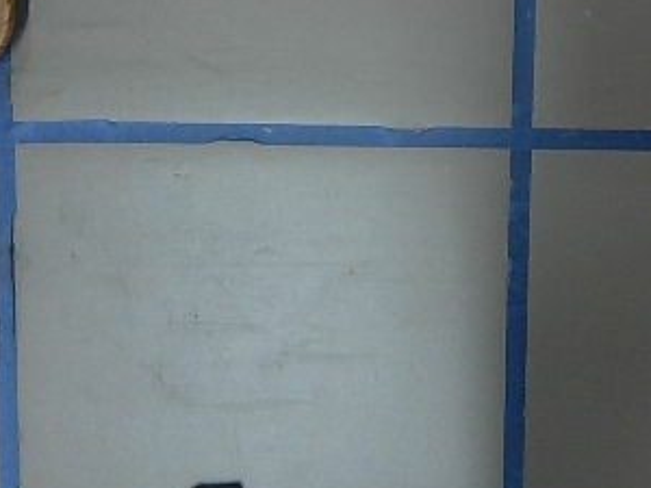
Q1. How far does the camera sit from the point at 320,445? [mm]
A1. 499 millimetres.

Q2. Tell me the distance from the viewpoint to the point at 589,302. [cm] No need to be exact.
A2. 47 centimetres.

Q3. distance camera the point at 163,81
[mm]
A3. 476 millimetres.

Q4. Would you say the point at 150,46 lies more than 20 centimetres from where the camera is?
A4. Yes.

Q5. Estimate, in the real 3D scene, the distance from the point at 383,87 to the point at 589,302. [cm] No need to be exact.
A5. 14 centimetres.

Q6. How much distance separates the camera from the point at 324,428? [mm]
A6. 497 millimetres.

